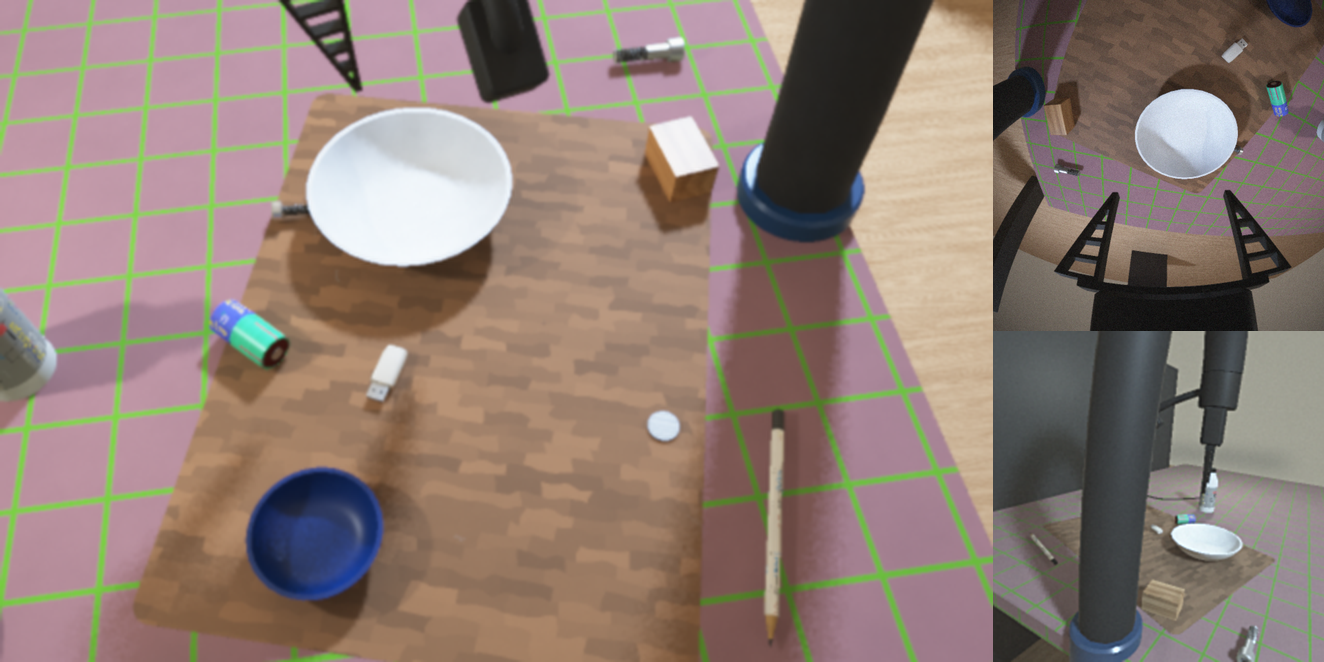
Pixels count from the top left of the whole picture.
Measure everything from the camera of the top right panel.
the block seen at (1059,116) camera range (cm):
21.8
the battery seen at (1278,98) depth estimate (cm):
20.3
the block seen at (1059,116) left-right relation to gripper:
left
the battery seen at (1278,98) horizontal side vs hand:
right
